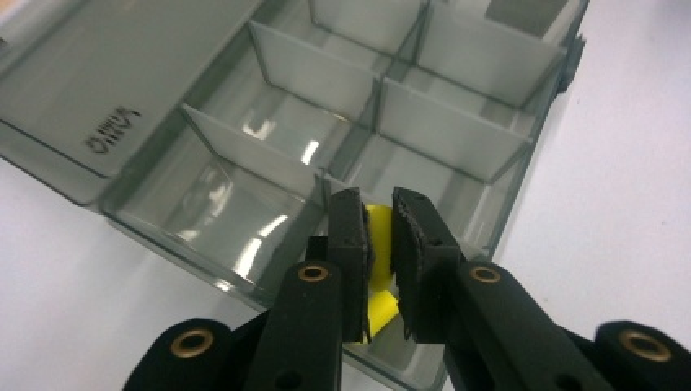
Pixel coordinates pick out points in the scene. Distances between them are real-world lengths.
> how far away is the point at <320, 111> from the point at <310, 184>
5.4 cm
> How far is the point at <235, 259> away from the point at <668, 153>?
22.0 cm
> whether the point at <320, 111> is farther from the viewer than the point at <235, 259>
Yes
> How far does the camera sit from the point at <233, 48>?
15.0 cm
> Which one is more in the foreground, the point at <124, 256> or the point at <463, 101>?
The point at <124, 256>
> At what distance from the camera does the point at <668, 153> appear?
17.8 cm
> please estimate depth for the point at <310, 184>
14.4 cm
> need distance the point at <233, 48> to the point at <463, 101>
11.6 cm
